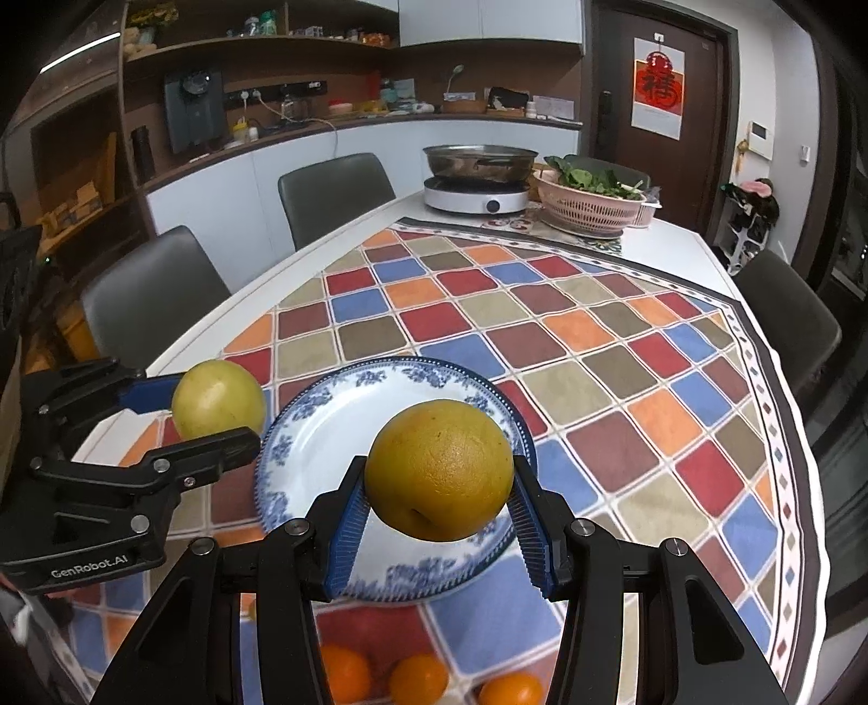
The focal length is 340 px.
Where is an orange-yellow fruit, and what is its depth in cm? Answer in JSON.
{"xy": [439, 469], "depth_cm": 9.1}
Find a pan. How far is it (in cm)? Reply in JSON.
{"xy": [478, 160], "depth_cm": 55.4}
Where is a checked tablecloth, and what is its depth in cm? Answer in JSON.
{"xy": [613, 347], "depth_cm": 34.7}
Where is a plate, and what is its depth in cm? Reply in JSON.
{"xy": [325, 434], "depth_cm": 26.9}
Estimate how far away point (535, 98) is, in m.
1.384
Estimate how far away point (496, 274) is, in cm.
47.0
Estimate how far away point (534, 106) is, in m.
1.412
